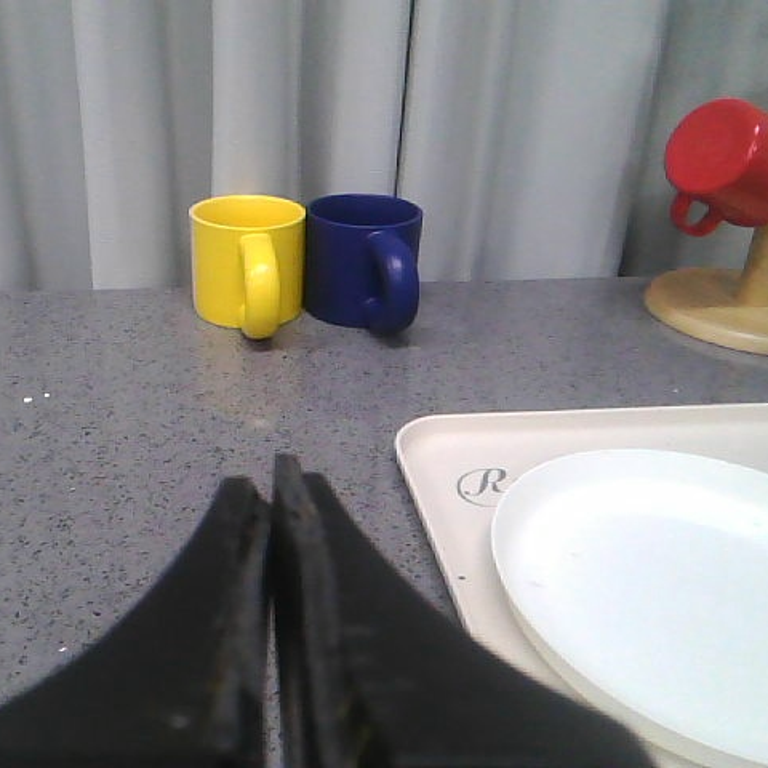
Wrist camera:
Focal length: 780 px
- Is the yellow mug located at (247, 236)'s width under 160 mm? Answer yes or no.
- yes
